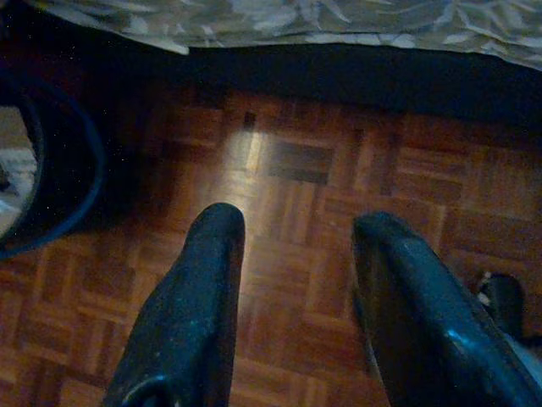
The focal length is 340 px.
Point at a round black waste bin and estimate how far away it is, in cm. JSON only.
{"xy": [27, 92], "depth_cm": 49.1}
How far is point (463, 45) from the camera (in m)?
0.403
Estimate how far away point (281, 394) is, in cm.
67.1
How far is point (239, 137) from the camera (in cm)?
72.0
